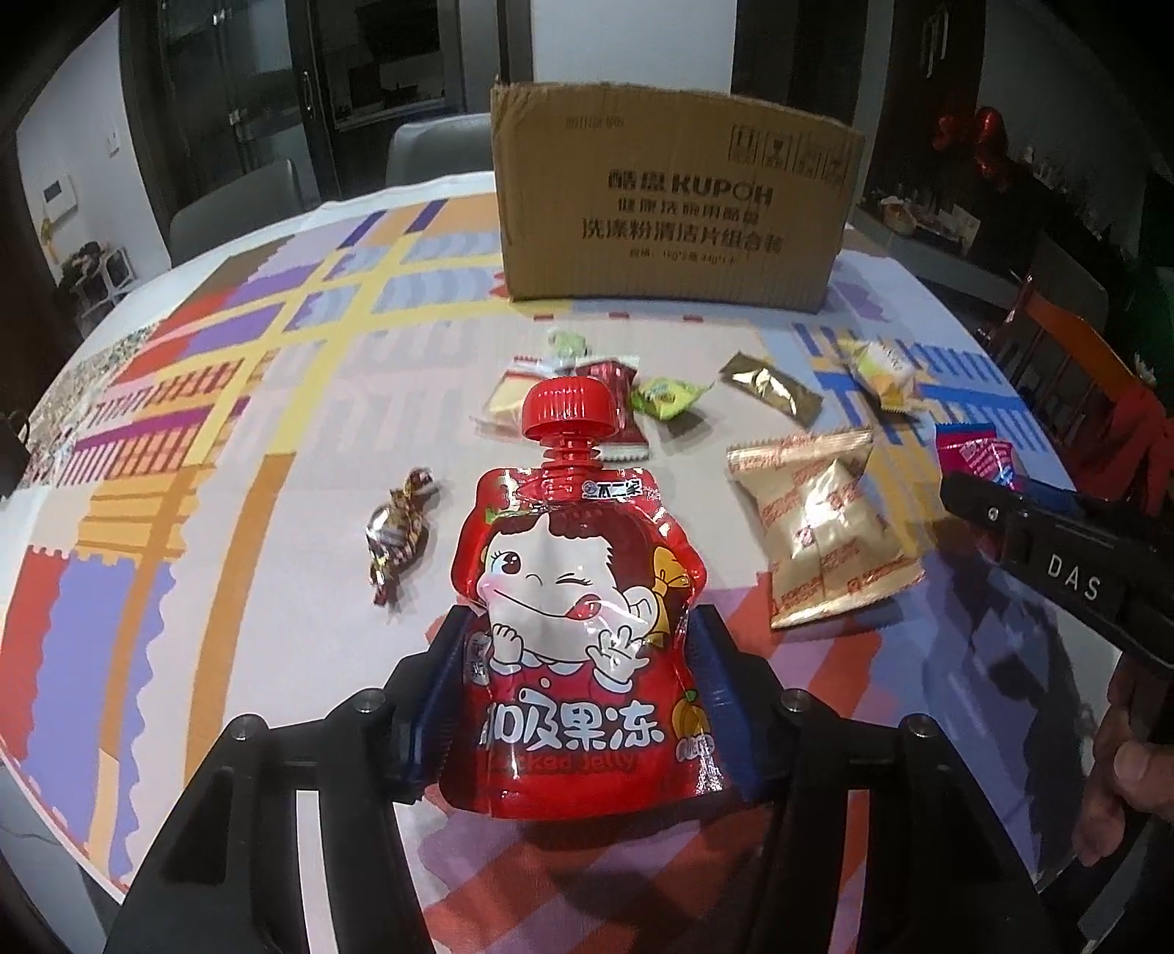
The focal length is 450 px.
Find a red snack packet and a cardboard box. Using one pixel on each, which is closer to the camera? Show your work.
Red snack packet: at (580, 713), depth ~ 9.6 cm
Cardboard box: at (625, 190), depth ~ 21.8 cm
Compare the depths: 9.6 < 21.8
Closer: red snack packet
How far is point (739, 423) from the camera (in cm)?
22.3
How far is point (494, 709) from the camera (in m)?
0.096
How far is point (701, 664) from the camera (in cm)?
9.9
